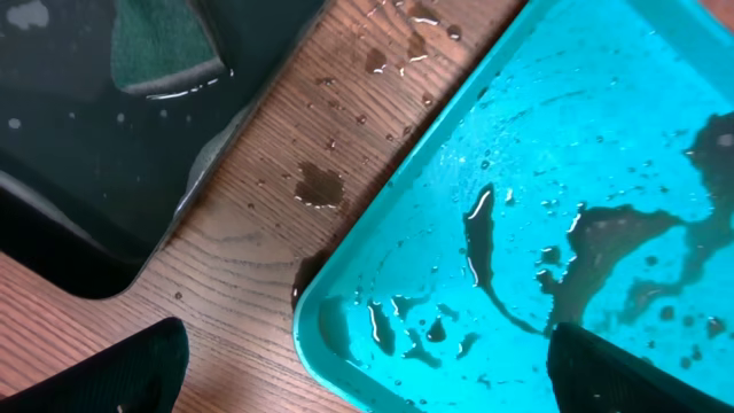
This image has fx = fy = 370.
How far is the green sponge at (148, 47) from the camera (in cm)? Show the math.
Physical size ≈ 5.5 cm
Edge pixels: (111, 47), (215, 47)
Size in pixels = 215 − 111 = 104 px
Depth = focal length × physical size ÷ size in pixels = 370 × 5.5 ÷ 104 = 19.6 cm
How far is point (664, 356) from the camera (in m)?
0.25
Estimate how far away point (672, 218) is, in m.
0.23
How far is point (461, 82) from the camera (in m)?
0.22
